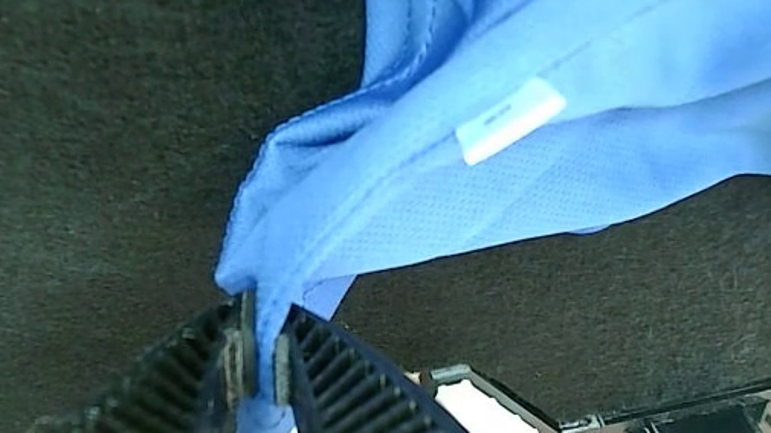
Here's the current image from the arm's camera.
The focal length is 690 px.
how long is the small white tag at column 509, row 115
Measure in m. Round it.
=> Looks like 0.02 metres.
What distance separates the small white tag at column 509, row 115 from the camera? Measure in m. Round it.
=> 0.14 metres or so.
